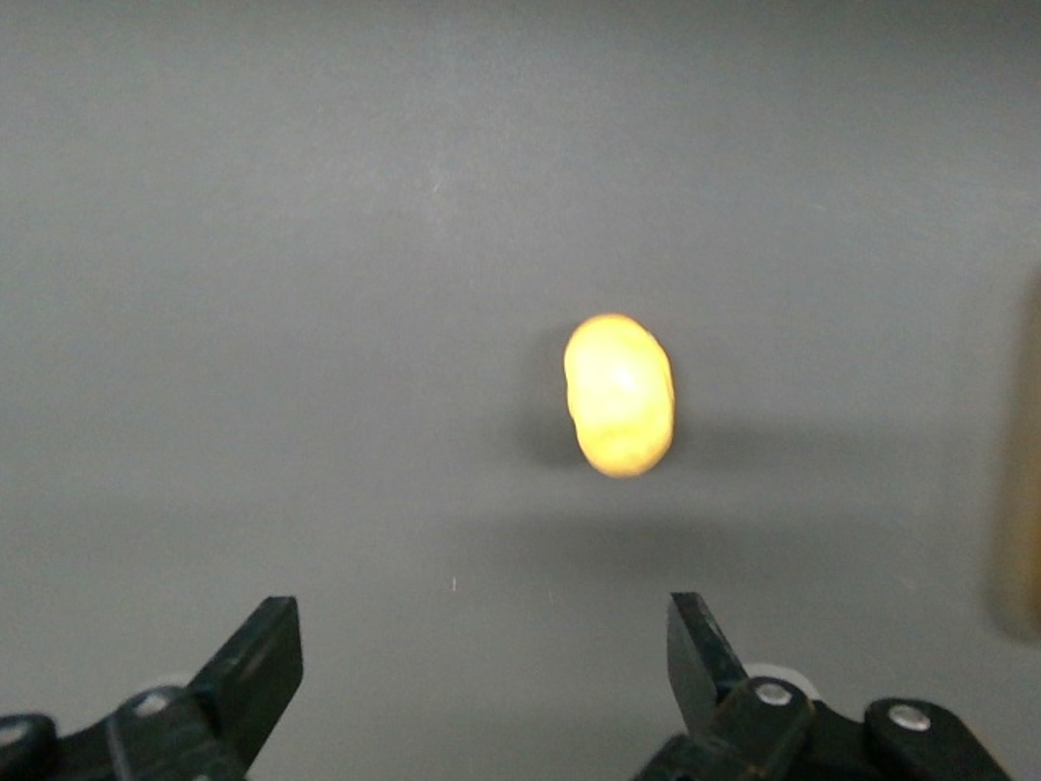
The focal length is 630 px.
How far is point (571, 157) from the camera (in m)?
0.386
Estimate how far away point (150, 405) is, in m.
0.425
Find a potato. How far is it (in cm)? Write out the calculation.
Pixel: (618, 396)
Endpoints: (613, 315), (628, 477)
Size in pixels = sqrt((628 - 613)^2 + (477 - 315)^2) = 163 px
True size: about 9.6 cm
Distance from the camera = focal length * true size / size in pixels = 630 * 9.6 / 163 = 37.1 cm
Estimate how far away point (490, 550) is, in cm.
43.2
